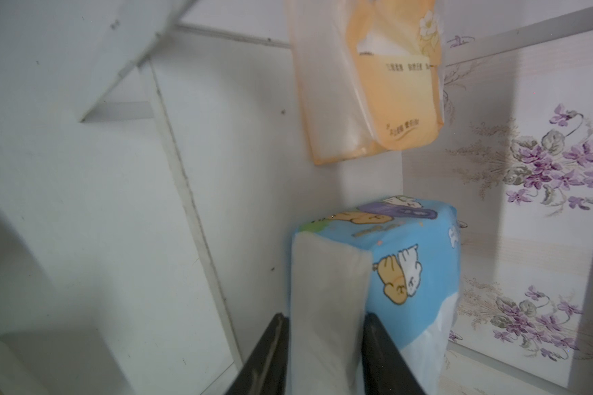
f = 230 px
| forward gap from fingertips along the approach axis to the orange pack @ (392, 99) | 58 mm |
| camera depth of the light blue pack @ (409, 254) | 107 mm |
| Camera frame vertical offset sign from the tool axis for the orange pack @ (392, 99) | up |
| the light blue pack @ (409, 254) offset from gripper (L/R) | right by 40 mm |
| sideways offset of the orange pack @ (392, 99) from fingertips | right by 33 mm |
